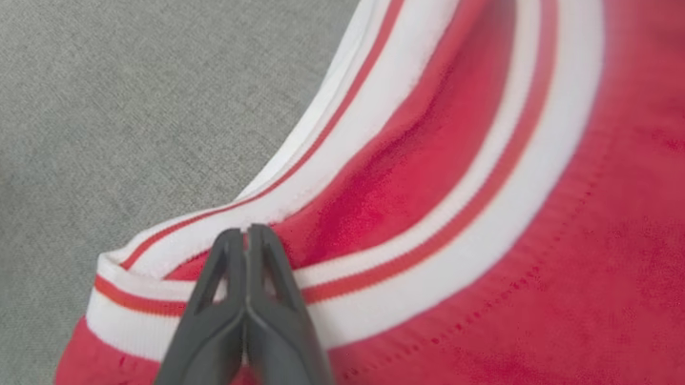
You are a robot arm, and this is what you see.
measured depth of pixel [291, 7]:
16.6 centimeters
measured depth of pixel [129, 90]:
16.7 centimeters
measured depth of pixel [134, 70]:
17.1 centimeters
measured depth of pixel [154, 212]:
14.2 centimeters
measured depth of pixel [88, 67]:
17.9 centimeters
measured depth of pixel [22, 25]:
20.7 centimeters
